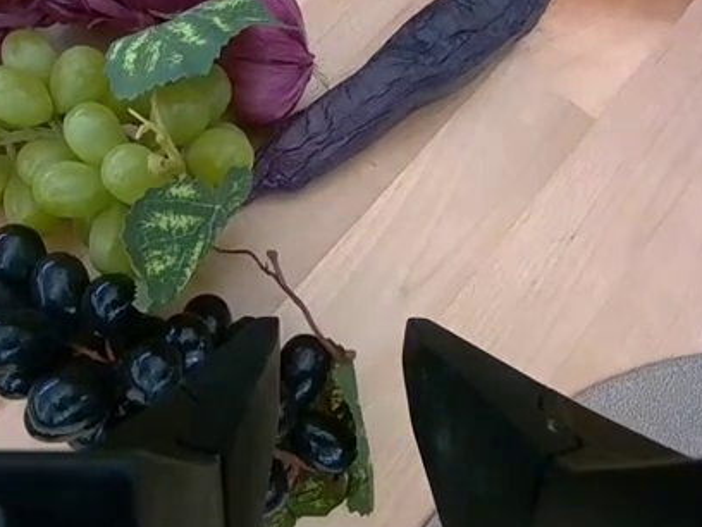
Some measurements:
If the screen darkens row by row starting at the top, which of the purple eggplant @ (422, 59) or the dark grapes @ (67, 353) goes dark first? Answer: the purple eggplant
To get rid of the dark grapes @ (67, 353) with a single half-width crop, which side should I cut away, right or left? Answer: left
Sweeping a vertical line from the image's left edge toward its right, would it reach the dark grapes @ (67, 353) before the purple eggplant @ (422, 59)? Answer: yes
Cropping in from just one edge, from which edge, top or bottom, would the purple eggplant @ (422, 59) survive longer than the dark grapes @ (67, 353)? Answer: bottom
